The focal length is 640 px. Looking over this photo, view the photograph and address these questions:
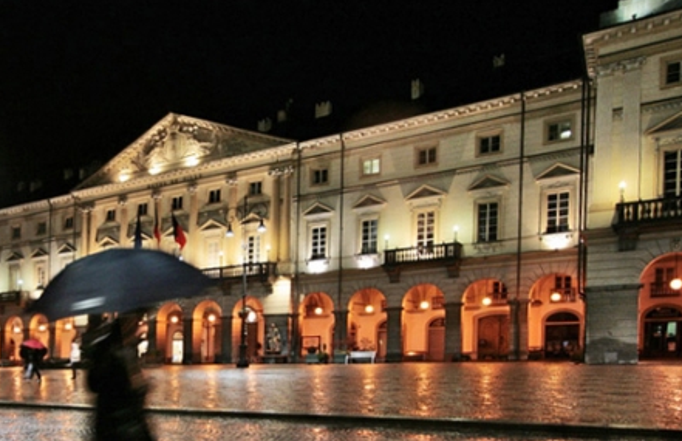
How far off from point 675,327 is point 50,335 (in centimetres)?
4571

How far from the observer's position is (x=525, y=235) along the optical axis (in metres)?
34.4

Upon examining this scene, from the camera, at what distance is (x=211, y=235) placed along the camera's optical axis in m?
45.0

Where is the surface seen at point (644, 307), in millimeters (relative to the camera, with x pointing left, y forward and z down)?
(-15659, 34481, 4553)

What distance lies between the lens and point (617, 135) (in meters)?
29.9

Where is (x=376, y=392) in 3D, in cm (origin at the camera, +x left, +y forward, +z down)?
(-85, 1564, 422)

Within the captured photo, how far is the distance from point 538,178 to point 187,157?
25298 millimetres

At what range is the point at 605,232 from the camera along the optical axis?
96.5 feet

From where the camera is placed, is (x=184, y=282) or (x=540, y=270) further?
(x=540, y=270)

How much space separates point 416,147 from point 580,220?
33.6 feet

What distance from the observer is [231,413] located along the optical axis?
12.0 meters

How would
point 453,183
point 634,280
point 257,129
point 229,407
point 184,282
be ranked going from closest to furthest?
point 184,282
point 229,407
point 634,280
point 453,183
point 257,129

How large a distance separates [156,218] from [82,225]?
10081mm

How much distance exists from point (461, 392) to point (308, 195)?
27.3 metres

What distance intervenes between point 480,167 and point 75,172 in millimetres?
43276

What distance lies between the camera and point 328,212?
4058 centimetres

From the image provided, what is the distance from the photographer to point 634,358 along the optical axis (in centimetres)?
2787

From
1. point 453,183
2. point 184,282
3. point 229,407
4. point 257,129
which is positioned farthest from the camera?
point 257,129

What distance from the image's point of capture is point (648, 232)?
1120 inches

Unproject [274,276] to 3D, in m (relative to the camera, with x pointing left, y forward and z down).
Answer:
(4.34, 41.03, 3.61)

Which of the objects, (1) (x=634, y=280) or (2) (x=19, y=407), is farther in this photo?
(1) (x=634, y=280)

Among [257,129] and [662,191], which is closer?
[662,191]

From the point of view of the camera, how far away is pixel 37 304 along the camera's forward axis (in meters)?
4.43
